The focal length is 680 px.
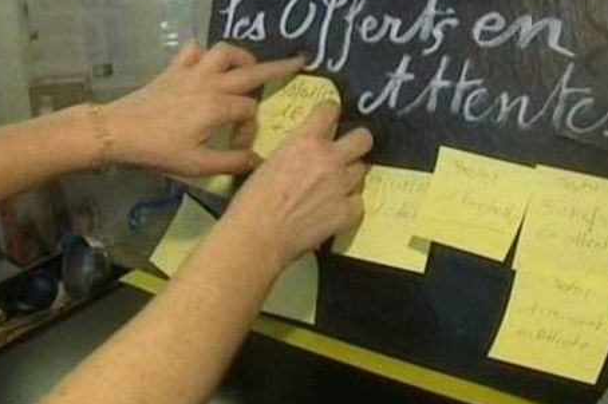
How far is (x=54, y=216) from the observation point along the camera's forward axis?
4.02 feet

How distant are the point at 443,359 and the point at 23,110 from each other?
0.91m

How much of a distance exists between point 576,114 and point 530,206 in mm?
79

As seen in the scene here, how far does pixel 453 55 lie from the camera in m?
0.57

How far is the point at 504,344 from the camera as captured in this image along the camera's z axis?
555 mm

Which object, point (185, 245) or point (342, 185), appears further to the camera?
point (185, 245)

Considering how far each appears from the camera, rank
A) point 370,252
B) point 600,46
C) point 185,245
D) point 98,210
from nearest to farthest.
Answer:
1. point 600,46
2. point 370,252
3. point 185,245
4. point 98,210

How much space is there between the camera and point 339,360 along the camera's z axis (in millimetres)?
646

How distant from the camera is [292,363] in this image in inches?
26.0

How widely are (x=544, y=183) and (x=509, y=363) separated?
150mm

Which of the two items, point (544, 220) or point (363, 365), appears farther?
point (363, 365)

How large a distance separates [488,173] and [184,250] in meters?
0.34

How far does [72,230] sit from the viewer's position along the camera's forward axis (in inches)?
46.6

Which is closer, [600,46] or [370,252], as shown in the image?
[600,46]

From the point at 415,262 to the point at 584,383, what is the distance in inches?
6.3

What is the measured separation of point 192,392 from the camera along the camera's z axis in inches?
17.1

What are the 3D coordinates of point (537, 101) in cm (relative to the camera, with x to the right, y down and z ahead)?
(19, -8, 54)

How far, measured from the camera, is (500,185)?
1.81 ft

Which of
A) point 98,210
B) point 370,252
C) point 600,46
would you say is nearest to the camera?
point 600,46

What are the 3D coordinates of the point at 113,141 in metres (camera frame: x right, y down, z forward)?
(-0.18, -0.06, 0.63)

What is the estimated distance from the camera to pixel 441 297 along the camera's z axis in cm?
59

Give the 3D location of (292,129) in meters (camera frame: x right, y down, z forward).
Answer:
(-0.01, -0.07, 0.63)

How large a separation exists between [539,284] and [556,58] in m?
0.18
